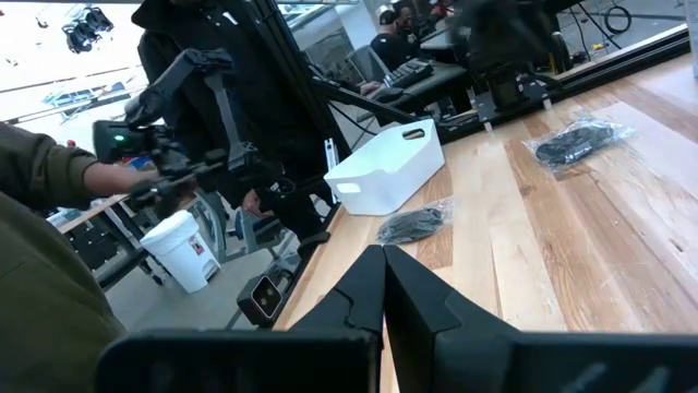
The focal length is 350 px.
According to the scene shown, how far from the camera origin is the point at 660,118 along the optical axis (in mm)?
444

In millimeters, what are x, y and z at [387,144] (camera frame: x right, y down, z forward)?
(74, -106, 699)

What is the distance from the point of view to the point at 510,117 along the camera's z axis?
2.255ft

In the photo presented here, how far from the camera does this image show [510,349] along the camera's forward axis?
0.037 m

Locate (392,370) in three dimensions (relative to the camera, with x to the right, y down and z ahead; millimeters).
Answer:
(36, 145, 300)

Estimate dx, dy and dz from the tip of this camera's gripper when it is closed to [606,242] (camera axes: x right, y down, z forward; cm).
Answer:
(21.6, 2.0, 20.1)

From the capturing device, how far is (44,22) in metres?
3.413

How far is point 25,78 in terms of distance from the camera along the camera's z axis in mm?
3403

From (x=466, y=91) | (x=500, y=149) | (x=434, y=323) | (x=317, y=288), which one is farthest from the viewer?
(x=466, y=91)

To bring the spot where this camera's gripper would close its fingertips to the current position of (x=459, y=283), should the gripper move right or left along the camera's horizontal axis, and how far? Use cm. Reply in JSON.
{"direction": "right", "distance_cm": 9.9}

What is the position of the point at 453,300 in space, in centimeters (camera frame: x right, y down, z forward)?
(2.0, 2.0, 6.9)

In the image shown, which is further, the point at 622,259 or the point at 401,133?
the point at 401,133

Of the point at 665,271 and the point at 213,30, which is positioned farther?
the point at 213,30

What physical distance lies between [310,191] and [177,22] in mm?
797

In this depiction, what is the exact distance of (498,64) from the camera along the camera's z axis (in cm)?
65.0

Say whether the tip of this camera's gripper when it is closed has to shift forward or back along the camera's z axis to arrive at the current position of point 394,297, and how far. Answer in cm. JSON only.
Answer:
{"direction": "back", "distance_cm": 2.5}

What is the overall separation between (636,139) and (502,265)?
25.7 cm

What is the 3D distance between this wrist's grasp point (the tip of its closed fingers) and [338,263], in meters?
0.406

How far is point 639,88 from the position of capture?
546 millimetres

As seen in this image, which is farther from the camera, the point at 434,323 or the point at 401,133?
the point at 401,133

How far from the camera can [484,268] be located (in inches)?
14.08

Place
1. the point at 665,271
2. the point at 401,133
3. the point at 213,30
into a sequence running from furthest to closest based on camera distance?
the point at 213,30 → the point at 401,133 → the point at 665,271

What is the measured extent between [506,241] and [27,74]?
4.626m

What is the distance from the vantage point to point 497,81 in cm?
66.6

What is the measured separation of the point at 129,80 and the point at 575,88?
4.265m

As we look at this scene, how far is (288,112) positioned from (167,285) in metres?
2.841

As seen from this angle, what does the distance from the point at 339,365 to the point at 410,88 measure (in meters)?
1.153
